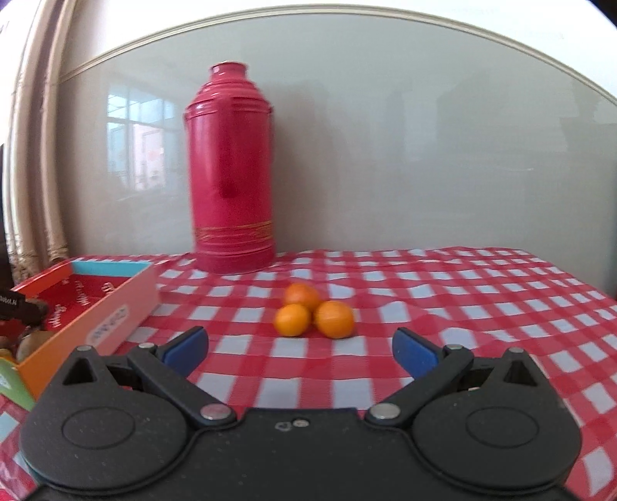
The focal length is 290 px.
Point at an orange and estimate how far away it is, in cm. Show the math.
Pixel: (334, 319)
Edges: (313, 319), (355, 319)
Apparent size = 355 − 313 = 42 px
Real size ≈ 4.0 cm
Depth = focal length × real size / apparent size = 290 × 4.0 / 42 = 27.6 cm
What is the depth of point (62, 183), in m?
0.574
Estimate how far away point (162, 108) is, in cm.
51.8
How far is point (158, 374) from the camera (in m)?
0.069
